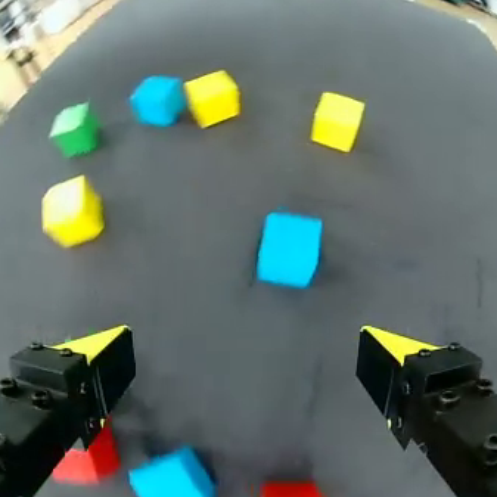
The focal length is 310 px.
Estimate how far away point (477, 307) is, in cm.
17.3
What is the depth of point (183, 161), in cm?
22.9
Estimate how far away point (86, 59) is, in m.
0.31
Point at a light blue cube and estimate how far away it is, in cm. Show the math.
Location: (289, 248)
Edges: (260, 245), (318, 254)
Size in the image = sqrt((318 - 260)^2 + (254 - 245)^2) = 59 px
True size ≈ 3.1 cm
Depth = focal length * true size / size in the image = 310 * 3.1 / 59 = 16.3 cm
